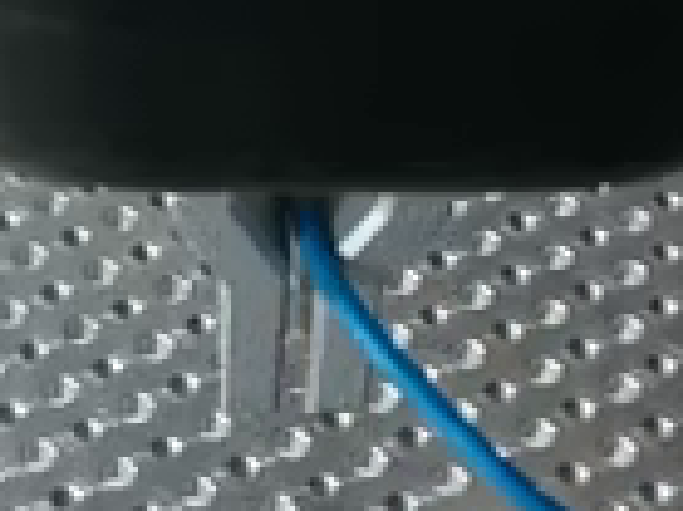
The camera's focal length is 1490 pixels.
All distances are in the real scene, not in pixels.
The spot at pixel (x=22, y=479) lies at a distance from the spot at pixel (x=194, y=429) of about 4.5 cm.
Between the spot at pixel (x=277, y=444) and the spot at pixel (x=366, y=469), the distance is 2.3 cm.
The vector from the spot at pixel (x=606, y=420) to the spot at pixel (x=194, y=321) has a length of 11.0 cm.
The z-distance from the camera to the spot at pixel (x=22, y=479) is 35.7 cm.
